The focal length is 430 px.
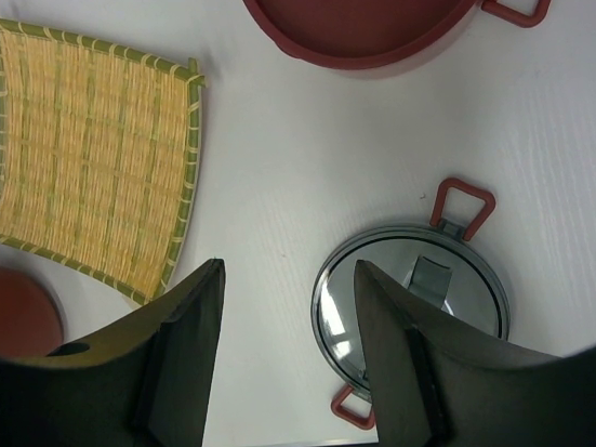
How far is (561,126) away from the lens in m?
0.27

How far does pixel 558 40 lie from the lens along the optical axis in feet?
0.84

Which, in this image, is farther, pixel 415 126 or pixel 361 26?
pixel 415 126

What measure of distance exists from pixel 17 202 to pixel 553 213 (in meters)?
0.46

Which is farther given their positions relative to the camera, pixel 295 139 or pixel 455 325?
pixel 295 139

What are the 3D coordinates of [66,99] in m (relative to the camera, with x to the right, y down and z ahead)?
(-0.202, -0.109, 0.363)

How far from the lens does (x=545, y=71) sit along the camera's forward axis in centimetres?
26.2

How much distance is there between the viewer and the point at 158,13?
0.33 metres

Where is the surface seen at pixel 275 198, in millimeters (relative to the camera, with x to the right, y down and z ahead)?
(-18, -20, 335)

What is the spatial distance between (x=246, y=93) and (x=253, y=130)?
0.03 metres

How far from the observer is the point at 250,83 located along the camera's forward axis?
0.32 metres

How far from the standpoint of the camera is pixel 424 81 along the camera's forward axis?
0.28 metres

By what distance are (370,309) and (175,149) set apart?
0.26 m

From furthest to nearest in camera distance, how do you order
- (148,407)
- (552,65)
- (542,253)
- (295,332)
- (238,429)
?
(238,429)
(295,332)
(542,253)
(552,65)
(148,407)

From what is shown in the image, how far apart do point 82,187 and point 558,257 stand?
0.39 metres

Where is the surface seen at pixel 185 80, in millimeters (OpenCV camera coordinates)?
(-83, -106, 309)

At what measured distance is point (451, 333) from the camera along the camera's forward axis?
85 millimetres

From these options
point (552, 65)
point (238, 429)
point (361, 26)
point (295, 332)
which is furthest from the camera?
point (238, 429)

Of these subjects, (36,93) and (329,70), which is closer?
(329,70)

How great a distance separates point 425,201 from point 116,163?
26.0 cm

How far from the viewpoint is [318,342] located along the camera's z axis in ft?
1.12

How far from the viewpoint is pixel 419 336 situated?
8.4cm

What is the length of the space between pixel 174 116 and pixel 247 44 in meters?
0.08
